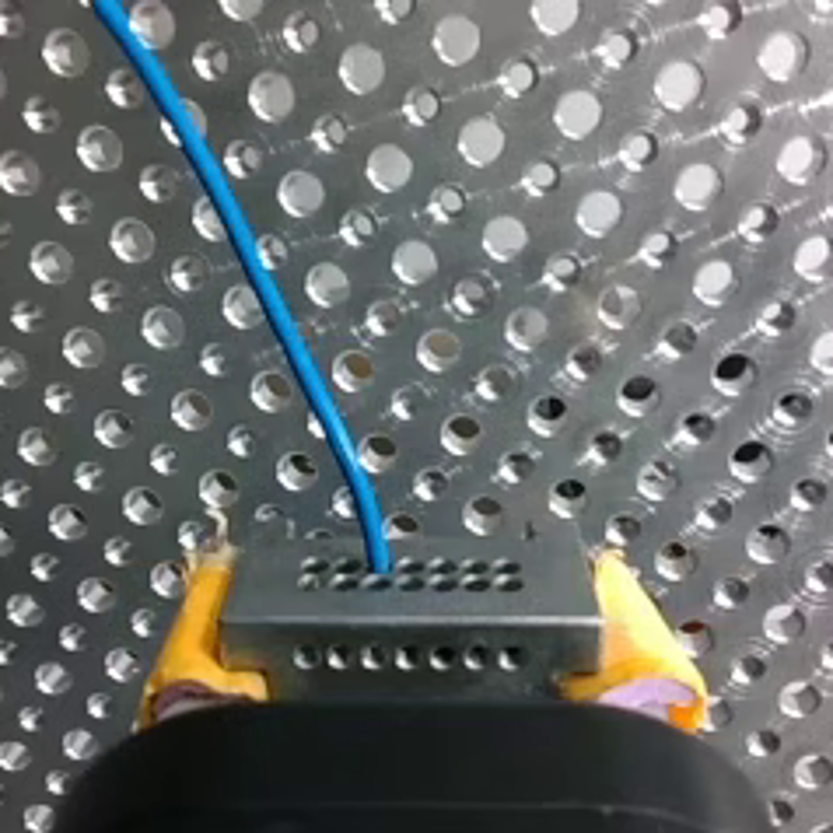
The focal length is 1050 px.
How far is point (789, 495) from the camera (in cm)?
23.3
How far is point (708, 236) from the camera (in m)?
0.218
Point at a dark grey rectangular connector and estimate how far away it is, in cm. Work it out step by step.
Location: (474, 624)
Edges: (221, 622), (599, 616)
Size in the image = sqrt((599 - 221)**2 + (622 - 616)**2) = 378 px
Actual size ~ 4.0 cm
Depth = focal length * actual size / size in the image = 1050 * 4.0 / 378 = 11.1 cm
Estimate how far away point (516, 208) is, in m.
0.221
